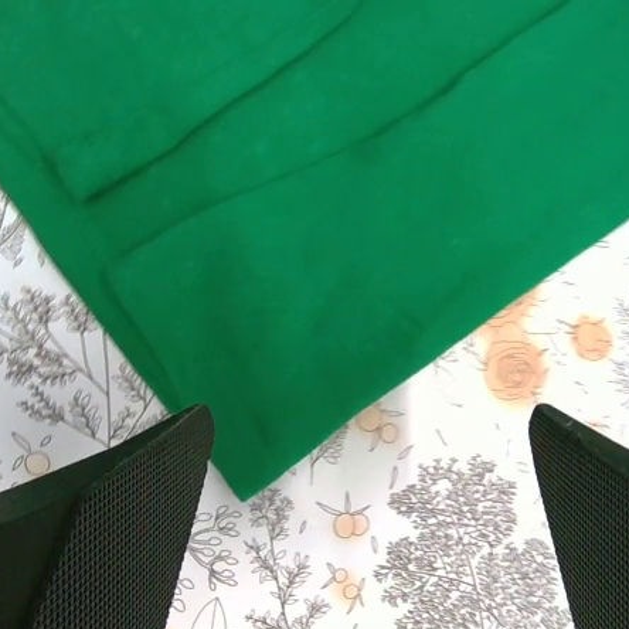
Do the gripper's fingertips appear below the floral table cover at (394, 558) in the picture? no
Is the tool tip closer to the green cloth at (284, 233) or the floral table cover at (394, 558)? the green cloth
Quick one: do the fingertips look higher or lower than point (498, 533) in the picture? higher
